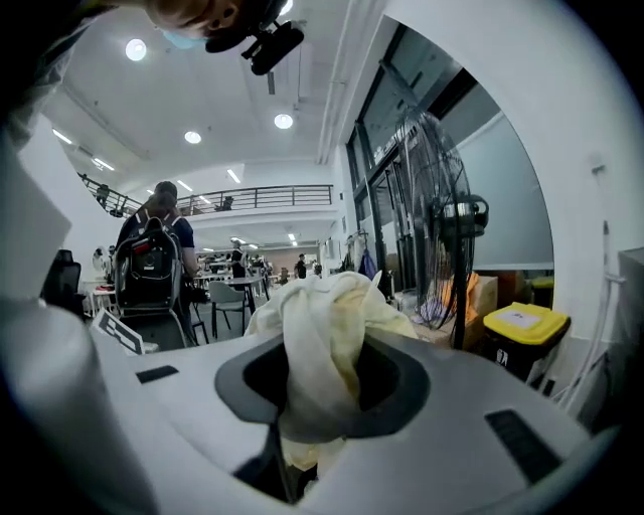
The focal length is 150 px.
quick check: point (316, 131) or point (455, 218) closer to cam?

Point (455, 218)

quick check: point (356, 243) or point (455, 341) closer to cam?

Point (455, 341)

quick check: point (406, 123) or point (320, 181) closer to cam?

Point (406, 123)

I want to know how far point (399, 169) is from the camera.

~2.08 m

